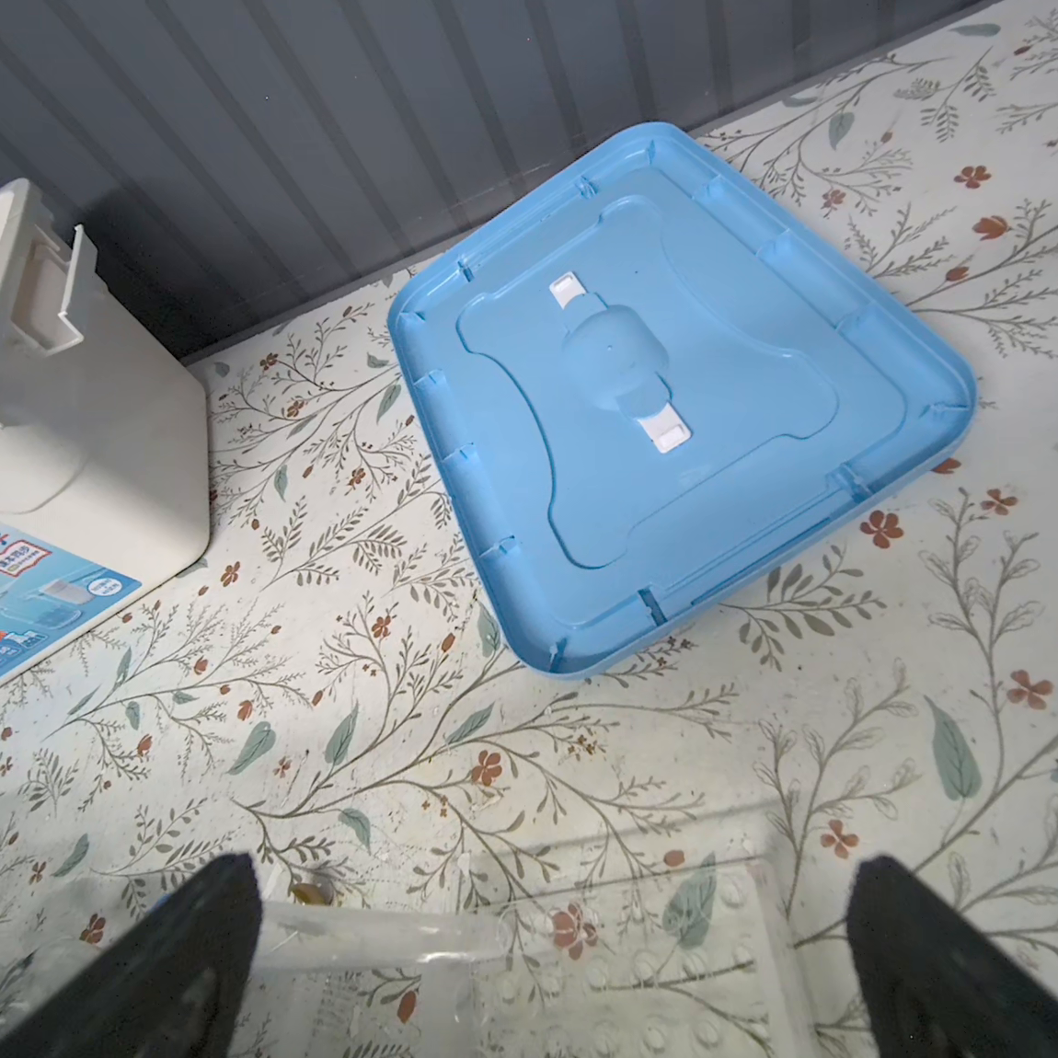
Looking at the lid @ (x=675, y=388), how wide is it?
Looks like 0.248m.
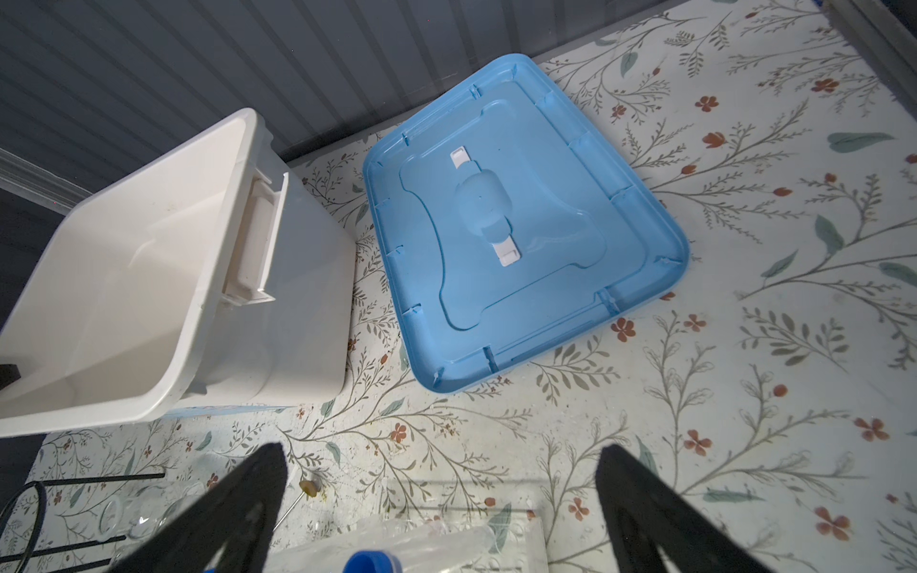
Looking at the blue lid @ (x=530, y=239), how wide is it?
Looks like 0.251m.
